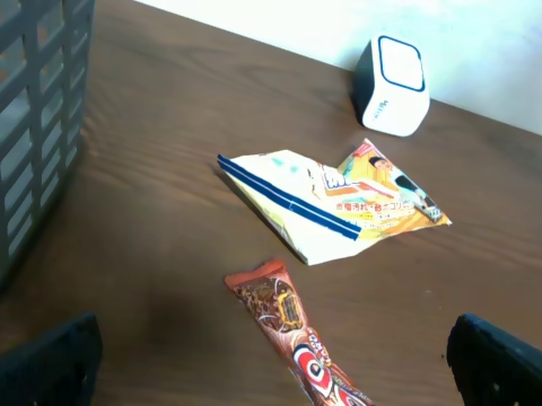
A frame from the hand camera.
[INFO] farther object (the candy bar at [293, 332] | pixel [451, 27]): Pixel [451, 27]
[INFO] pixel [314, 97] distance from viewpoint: 51.4 cm
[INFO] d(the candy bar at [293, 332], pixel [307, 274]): 7.1 cm
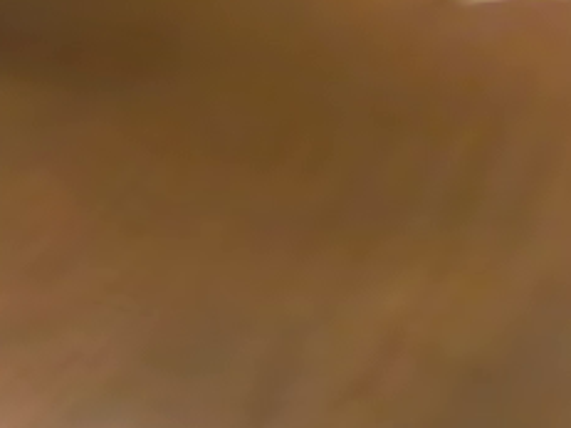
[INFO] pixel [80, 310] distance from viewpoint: 25.3 cm
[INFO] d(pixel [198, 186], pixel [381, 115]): 6.6 cm
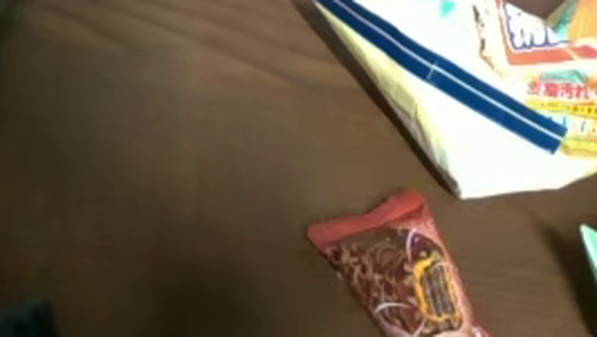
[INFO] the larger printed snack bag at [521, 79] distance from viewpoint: 29.4 cm
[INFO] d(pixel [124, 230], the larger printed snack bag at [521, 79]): 16.6 cm
